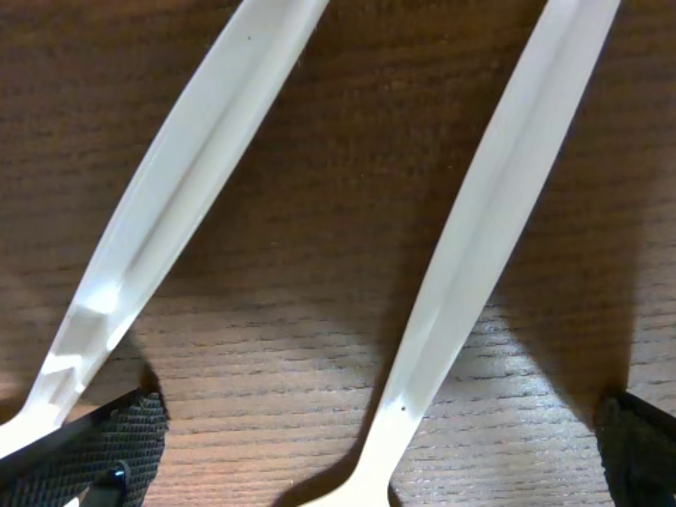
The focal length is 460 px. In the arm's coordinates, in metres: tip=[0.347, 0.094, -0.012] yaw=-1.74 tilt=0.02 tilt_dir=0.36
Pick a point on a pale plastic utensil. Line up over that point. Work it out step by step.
Pale plastic utensil: at (517, 152)
Spot straight below the gripper: (371, 414)
Gap right in the picture ≈ 0.023 m
Gap up in the picture ≈ 0.055 m
Picture right, in the arm's axes = (cos(yaw), sin(yaw)) = (cos(-1.74), sin(-1.74)) = (-0.168, -0.986)
Picture up, in the arm's axes = (-sin(yaw), cos(yaw)) = (0.986, -0.168)
Move = gap right · picture right + gap up · picture up = 0.023 · (-0.168, -0.986) + 0.055 · (0.986, -0.168) = (0.050, -0.032) m
Goal = tip + move = (0.347, 0.094) + (0.050, -0.032) = (0.397, 0.062) m
Distance to move = √(0.050² + (-0.032)²) = 0.059 m
Already lined up (within 0.02 m)? 0.059 ≥ 0.02, so no
